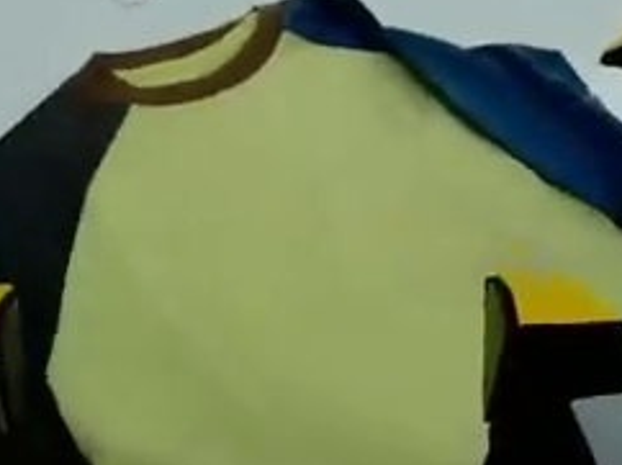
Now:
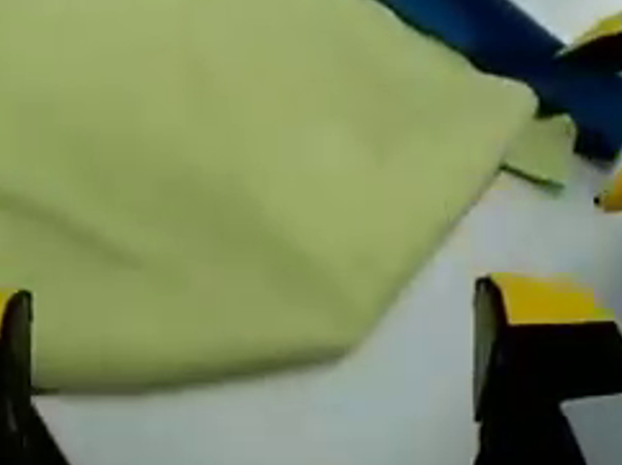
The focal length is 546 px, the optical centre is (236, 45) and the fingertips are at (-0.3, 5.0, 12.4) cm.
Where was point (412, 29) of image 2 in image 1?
[550, 189]
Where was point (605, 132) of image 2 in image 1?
out of view
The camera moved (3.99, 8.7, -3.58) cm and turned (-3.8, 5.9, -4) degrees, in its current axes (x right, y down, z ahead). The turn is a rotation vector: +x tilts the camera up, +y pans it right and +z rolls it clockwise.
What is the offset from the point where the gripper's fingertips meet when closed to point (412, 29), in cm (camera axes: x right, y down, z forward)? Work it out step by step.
In image 1: (550, 189)
Lens distortion: too large to triangulate
Depth by eye: about 33.0 cm
Right of the camera: about 11.1 cm
Down from the camera: about -1.0 cm
Offset = (right, down, depth) - fingertips = (11.1, -1.0, 33.0) - (-0.3, 5.0, 12.4) = (11.4, -6.0, 20.6) cm
Would the fingertips close on that exact spot? no
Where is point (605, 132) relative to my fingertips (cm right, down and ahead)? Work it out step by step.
In image 1: out of view, so can't triangulate
Depth by eye: about 25.7 cm
Right of the camera: about 21.1 cm
Down from the camera: about 5.0 cm
Offset = (right, down, depth) - fingertips = (21.1, 5.0, 25.7) - (-0.3, 5.0, 12.4) = (21.4, 0.0, 13.3) cm
Would the fingertips close on that exact spot? no
